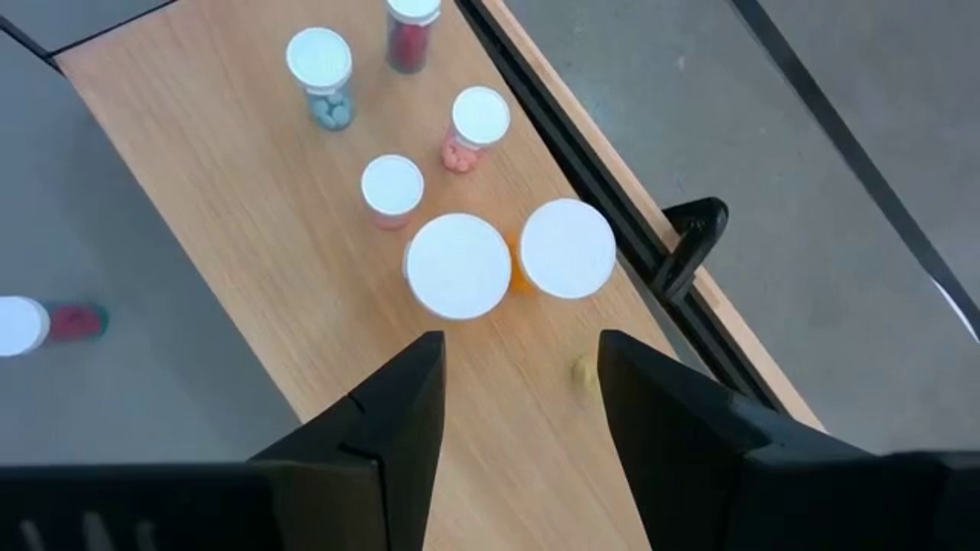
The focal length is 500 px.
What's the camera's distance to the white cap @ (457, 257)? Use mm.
206 millimeters
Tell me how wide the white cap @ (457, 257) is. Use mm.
44 millimeters
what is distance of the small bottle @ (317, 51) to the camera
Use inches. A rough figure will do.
8 inches
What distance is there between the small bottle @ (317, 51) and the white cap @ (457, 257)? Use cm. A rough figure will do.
10 centimeters
